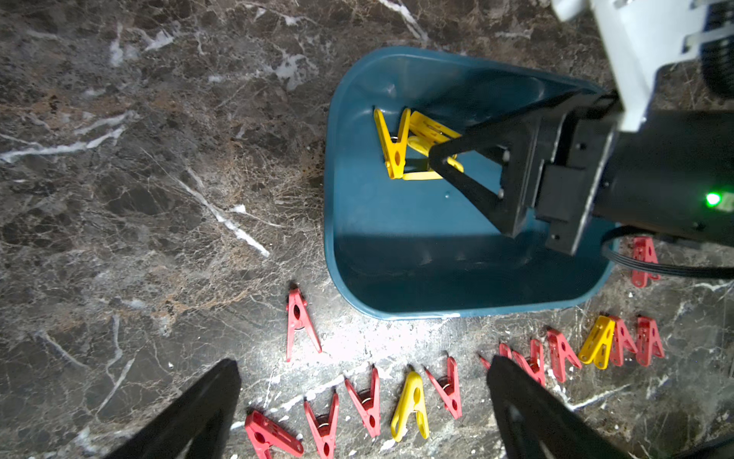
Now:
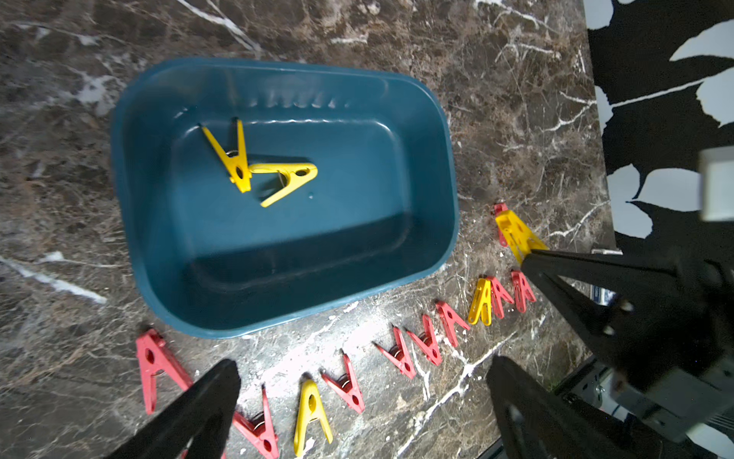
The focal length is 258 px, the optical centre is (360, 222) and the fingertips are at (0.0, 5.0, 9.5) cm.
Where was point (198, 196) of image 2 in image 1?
[353, 175]
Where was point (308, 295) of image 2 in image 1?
[429, 296]
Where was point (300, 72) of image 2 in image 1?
[475, 67]
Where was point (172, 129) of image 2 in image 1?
[346, 109]
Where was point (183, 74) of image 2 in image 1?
[388, 61]
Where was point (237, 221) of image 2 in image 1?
[380, 205]
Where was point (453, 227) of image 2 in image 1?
[604, 270]
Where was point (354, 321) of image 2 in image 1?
[464, 327]
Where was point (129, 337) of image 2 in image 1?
[280, 291]
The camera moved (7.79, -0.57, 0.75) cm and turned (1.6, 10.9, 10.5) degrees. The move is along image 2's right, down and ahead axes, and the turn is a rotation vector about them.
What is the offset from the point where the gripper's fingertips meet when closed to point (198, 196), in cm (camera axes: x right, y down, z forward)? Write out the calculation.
Match in image 1: (353, 175)
Lens distortion: small
Corrected for the turn = (353, 175) rotated by (-1.6, -10.9, -10.5) degrees = (295, 188)
Disparity in x = 295 − 198 = 97 px
Pixels from centre = 295 − 360 = -65 px
Depth = (focal length × move right − pixels from centre × move ahead) / disparity = (258 × 7.79 − (-65) × 0.75) / 97 = (2009.82 − (-48.75)) / 97 = 2058.57 / 97 = 21.2 cm
Right of the camera ≈ -13.4 cm
Down from the camera ≈ -2.0 cm
From the fingertips = (right, down, depth) − fingertips = (-13.4, -2.0, 21.2) − (0.0, 5.0, 9.5) = (-13.4, -7.0, 11.7) cm
Between the fingers? no
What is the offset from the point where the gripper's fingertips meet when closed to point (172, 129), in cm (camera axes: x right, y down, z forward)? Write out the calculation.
Match in image 1: (346, 109)
Lens distortion: small
Corrected for the turn = (346, 109) rotated by (-1.6, -10.9, -10.5) degrees = (276, 123)
Disparity in x = 276 − 172 = 104 px
Pixels from centre = 276 − 360 = -84 px
Depth = (focal length × move right − pixels from centre × move ahead) / disparity = (258 × 7.79 − (-84) × 0.75) / 104 = (2009.82 − (-63)) / 104 = 2072.82 / 104 = 19.9 cm
Right of the camera ≈ -14.6 cm
Down from the camera ≈ -6.8 cm
From the fingertips = (right, down, depth) − fingertips = (-14.6, -6.8, 19.9) − (0.0, 5.0, 9.5) = (-14.6, -11.8, 10.4) cm
Between the fingers? no
